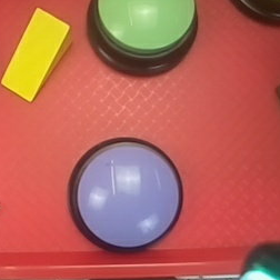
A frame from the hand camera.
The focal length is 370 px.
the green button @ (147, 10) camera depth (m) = 0.26
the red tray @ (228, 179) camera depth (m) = 0.29
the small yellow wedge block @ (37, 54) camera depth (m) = 0.28
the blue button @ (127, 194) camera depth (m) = 0.25
